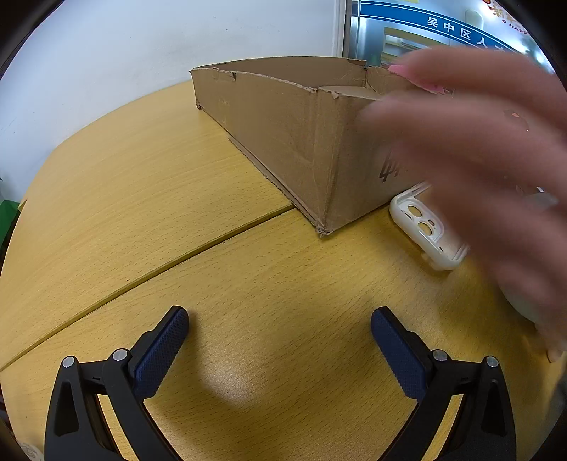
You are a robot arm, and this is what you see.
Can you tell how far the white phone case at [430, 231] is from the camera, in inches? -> approx. 5.7 inches
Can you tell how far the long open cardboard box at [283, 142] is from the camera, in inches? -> approx. 5.3 inches
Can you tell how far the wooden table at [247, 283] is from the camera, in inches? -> approx. 4.8 inches
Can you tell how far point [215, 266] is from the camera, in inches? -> approx. 5.1 inches
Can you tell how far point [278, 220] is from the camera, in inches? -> approx. 6.0 inches
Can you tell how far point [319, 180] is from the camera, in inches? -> approx. 4.7 inches
